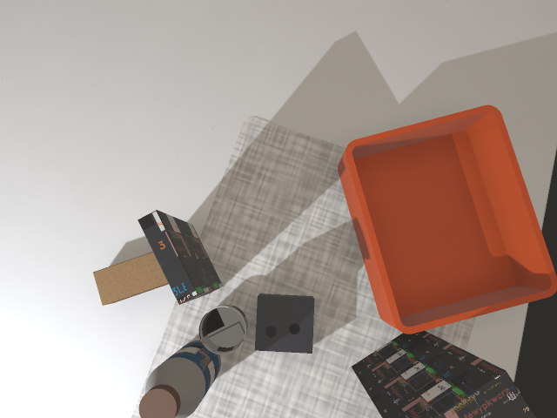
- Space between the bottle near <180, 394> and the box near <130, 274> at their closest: 7.1 cm
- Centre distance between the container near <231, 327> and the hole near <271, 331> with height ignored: 5.2 cm
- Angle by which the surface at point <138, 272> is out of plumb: 90 deg
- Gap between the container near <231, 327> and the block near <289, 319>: 1.0 cm
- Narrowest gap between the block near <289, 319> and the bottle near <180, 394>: 4.5 cm
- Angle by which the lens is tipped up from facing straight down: 7 deg
